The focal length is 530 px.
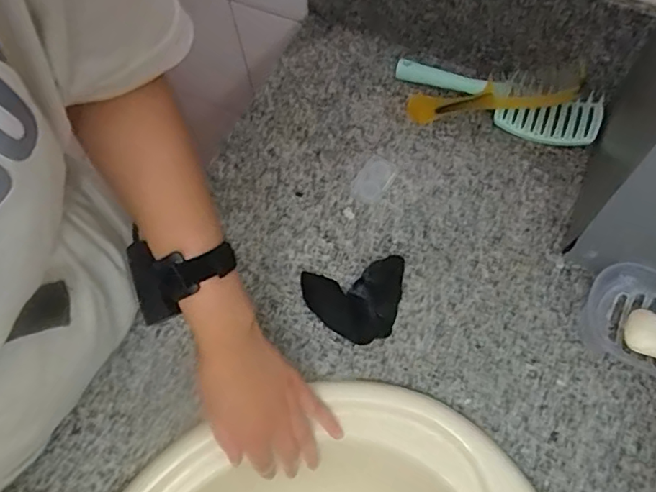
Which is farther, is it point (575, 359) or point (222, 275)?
point (575, 359)

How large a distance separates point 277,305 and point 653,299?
15.12 inches

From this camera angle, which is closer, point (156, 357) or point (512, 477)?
point (512, 477)

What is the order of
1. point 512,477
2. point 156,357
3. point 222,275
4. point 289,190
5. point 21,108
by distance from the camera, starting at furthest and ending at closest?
1. point 289,190
2. point 156,357
3. point 512,477
4. point 222,275
5. point 21,108

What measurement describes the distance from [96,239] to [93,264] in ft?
0.068

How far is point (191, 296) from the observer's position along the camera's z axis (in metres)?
0.428

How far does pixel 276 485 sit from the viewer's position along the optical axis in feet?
1.767

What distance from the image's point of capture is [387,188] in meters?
0.606

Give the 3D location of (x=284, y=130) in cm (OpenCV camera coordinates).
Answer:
(-5.1, -14.0, 64.8)

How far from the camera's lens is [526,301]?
0.552 m

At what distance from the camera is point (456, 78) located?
2.116 ft

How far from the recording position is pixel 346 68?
684mm

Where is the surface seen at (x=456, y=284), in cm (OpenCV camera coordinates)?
(13.8, 4.1, 56.0)

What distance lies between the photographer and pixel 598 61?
1.949 ft

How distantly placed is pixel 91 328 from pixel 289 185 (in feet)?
0.856

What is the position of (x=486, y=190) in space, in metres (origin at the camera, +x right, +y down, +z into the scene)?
(0.185, -0.065, 0.606)

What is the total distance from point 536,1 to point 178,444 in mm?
579

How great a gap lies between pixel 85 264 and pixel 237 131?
0.910ft

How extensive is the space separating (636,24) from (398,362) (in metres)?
0.436

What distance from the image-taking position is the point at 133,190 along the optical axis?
404mm

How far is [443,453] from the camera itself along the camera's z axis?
1.602 feet

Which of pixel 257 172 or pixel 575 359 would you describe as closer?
pixel 575 359

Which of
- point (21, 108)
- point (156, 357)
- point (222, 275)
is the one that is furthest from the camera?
point (156, 357)
